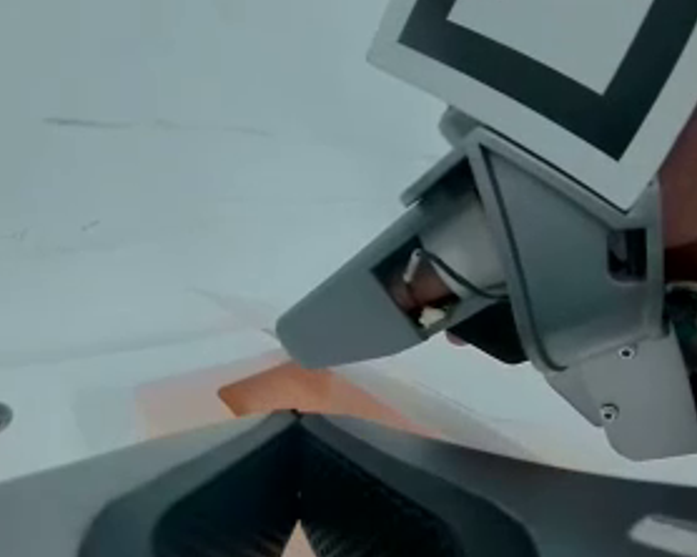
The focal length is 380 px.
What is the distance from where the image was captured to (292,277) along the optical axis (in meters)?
0.63

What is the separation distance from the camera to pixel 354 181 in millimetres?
675

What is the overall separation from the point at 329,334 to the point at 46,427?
342 millimetres

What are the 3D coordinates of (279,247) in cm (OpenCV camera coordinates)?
(-11.0, -5.0, 59.8)

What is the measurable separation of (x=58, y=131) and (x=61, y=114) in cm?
2.2

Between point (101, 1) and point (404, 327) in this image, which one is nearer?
point (404, 327)

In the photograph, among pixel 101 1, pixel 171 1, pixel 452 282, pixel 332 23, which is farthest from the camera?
pixel 332 23

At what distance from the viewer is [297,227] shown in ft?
2.01

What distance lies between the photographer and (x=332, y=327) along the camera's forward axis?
0.14 metres

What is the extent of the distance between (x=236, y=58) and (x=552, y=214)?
52.5cm

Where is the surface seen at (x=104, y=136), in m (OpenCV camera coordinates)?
(-0.298, -0.170, 0.384)

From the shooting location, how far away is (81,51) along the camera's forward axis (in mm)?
335

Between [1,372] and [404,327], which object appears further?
[1,372]

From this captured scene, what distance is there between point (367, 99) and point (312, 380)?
50.4 centimetres

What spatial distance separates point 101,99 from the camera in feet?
1.21

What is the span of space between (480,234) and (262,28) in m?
0.54

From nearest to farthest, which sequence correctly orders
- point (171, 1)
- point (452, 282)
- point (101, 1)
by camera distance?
point (452, 282) → point (101, 1) → point (171, 1)

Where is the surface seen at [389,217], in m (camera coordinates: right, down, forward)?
(0.085, -0.124, 0.759)

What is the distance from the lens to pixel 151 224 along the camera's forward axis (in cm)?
45.3

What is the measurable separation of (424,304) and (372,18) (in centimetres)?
69.5

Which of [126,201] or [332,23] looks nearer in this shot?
[126,201]

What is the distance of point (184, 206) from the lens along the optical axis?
47.8cm

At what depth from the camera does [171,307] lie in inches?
19.56
